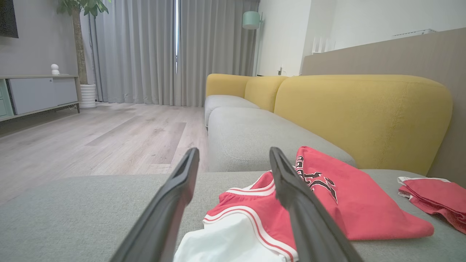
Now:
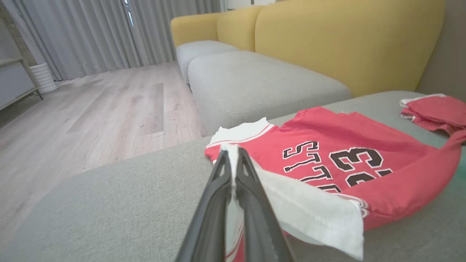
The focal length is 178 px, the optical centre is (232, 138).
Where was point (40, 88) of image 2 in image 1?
[81, 103]
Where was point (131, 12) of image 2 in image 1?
[178, 62]
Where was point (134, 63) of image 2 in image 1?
[167, 102]
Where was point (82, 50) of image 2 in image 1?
[128, 82]
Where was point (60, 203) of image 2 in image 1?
[44, 195]
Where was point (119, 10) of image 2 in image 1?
[169, 59]
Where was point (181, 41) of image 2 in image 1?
[212, 93]
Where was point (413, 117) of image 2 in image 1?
[411, 196]
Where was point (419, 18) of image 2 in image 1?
[426, 106]
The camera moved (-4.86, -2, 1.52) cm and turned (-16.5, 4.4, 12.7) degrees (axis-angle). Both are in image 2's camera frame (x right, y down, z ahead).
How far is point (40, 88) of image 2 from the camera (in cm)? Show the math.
Same point in image 1: (81, 103)
Lens distortion: too large to triangulate
Depth by eye ≈ 218.5 cm
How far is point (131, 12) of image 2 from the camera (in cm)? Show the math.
Same point in image 1: (178, 62)
Lens distortion: too large to triangulate
Depth by eye ≈ 272.5 cm
